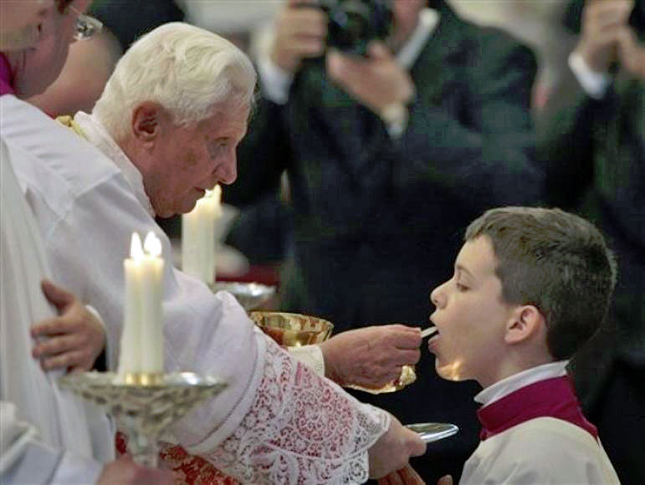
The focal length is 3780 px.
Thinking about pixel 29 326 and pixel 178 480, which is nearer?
pixel 29 326

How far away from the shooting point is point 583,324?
23.7ft

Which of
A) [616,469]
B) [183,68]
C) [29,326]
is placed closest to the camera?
[29,326]

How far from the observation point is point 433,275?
11.4 meters

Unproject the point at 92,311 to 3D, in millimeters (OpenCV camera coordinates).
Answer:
(-354, 106, 5824)

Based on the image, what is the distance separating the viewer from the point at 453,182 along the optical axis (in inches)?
454

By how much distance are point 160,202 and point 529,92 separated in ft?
16.6

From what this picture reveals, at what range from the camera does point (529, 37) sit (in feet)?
42.5

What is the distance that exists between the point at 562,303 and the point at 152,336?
2.04 metres

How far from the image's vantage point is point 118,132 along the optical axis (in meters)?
6.90

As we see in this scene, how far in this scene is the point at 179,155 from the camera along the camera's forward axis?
6923mm

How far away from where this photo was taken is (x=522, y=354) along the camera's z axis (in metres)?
7.21

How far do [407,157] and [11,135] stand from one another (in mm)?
5525

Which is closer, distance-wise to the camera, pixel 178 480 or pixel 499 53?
pixel 178 480

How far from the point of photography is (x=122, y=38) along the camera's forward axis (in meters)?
11.3

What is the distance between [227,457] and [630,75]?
5.87 meters

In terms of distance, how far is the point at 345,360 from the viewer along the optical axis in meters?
7.31

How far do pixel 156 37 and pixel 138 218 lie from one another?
66 cm

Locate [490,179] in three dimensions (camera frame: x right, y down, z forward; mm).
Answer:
(515, -193, 11568)

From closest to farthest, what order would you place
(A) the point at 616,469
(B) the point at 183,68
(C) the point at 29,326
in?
(C) the point at 29,326
(B) the point at 183,68
(A) the point at 616,469

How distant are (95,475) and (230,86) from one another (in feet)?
4.65

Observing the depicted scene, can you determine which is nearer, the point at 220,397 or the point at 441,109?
the point at 220,397

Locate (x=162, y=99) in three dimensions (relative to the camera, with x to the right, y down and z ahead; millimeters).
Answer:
(-288, -258, 6804)
